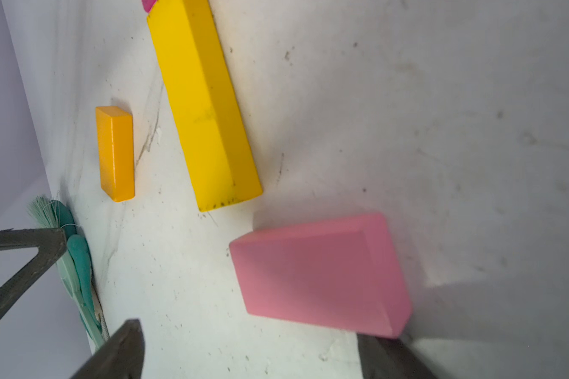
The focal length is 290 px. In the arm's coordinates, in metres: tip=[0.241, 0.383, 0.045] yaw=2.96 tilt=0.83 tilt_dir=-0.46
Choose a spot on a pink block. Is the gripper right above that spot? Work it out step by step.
Pink block: at (318, 274)
Spot straight below the gripper: (280, 310)
Gap right in the image ≈ 0.014 m
Gap up in the image ≈ 0.021 m
Image right, in the arm's axes = (cos(yaw), sin(yaw)) = (cos(2.96), sin(2.96)) = (-0.984, 0.181)
Image up, in the arm's axes = (-sin(yaw), cos(yaw)) = (-0.181, -0.984)
Move = gap right × image right + gap up × image up = 0.014 × (-0.984, 0.181) + 0.021 × (-0.181, -0.984) = (-0.018, -0.018) m
Target = tip + move = (0.241, 0.383) + (-0.018, -0.018) = (0.223, 0.365) m
Length of the move = √((-0.018)² + (-0.018)²) = 0.025 m
Lined up (within 0.02 m)? 0.025 ≥ 0.02, so no
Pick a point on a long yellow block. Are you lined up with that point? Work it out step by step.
Long yellow block: at (204, 93)
Spot straight below the gripper: (280, 310)
Gap right in the image ≈ -0.042 m
Gap up in the image ≈ 0.072 m
Image right, in the arm's axes = (cos(yaw), sin(yaw)) = (cos(2.96), sin(2.96)) = (-0.984, 0.181)
Image up, in the arm's axes = (-sin(yaw), cos(yaw)) = (-0.181, -0.984)
Move = gap right × image right + gap up × image up = -0.042 × (-0.984, 0.181) + 0.072 × (-0.181, -0.984) = (0.028, -0.078) m
Target = tip + move = (0.241, 0.383) + (0.028, -0.078) = (0.269, 0.305) m
Length of the move = √(0.028² + (-0.078)²) = 0.083 m
Lined up (within 0.02 m)? 0.083 ≥ 0.02, so no
